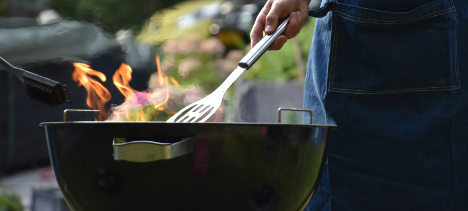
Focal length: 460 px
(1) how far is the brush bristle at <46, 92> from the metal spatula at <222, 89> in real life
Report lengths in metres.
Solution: 0.374 m
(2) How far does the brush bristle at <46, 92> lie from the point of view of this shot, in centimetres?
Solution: 97.3 cm
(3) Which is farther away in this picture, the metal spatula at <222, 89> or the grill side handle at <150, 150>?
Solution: the metal spatula
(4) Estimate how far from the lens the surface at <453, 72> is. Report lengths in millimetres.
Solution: 1083 mm
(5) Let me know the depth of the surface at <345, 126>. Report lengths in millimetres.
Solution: 1129 mm
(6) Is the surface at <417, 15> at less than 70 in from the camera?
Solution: yes
